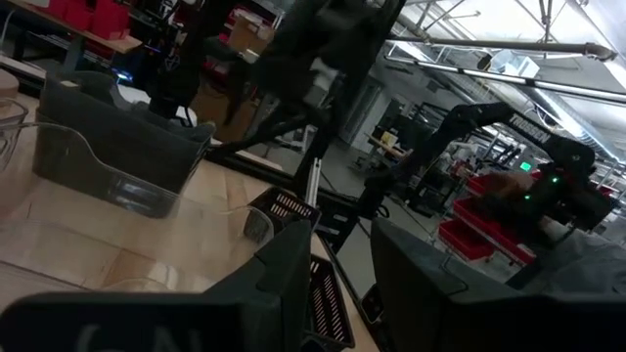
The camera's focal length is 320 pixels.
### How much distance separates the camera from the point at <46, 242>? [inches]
12.6 in

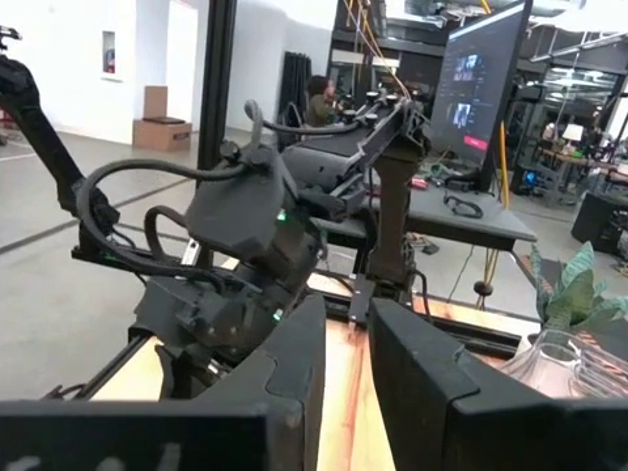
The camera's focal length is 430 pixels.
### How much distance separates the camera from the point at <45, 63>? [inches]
209.0 in

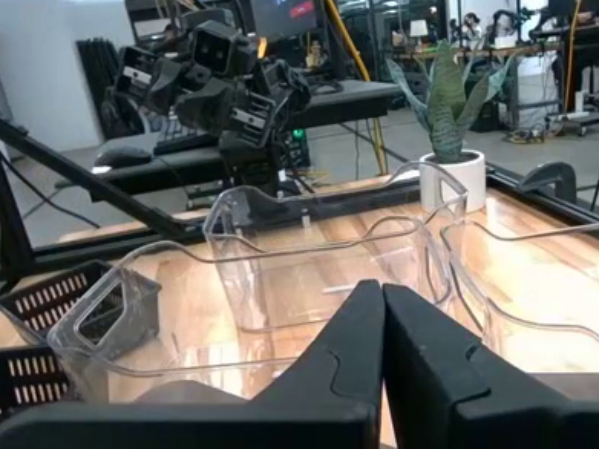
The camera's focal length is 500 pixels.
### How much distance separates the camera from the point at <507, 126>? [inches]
187.7 in

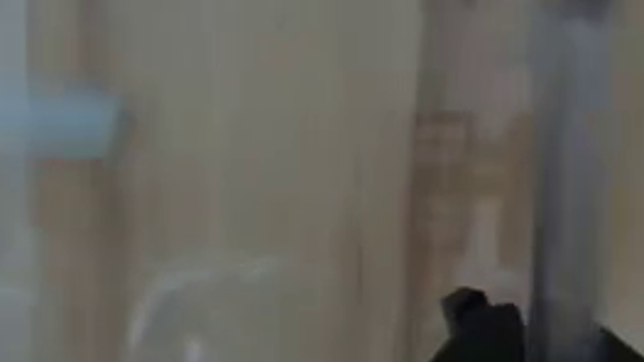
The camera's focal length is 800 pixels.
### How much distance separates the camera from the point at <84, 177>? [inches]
7.5 in

